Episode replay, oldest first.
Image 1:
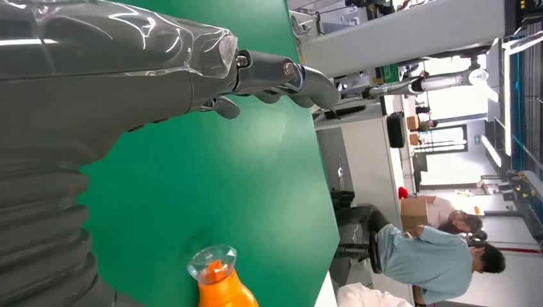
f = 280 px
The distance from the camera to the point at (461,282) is 1.51 m.
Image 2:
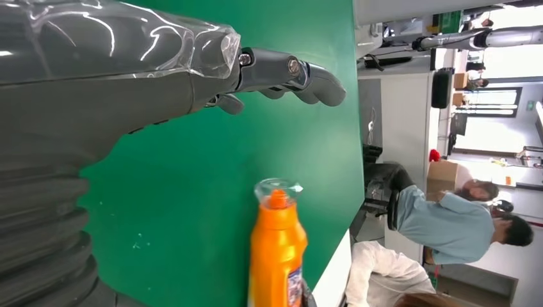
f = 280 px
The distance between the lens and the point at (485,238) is 1.44 m.
